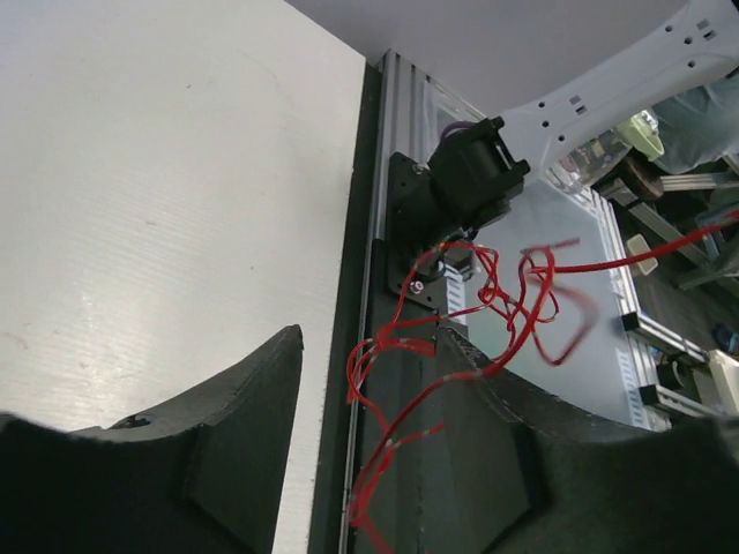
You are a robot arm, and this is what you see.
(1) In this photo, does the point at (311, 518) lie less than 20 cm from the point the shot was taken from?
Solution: No.
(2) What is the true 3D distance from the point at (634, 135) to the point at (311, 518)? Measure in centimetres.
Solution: It's about 72.3 cm.
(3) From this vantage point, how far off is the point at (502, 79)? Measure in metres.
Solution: Looks like 0.697 m.
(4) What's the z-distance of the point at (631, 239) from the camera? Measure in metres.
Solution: Depth: 2.794 m.
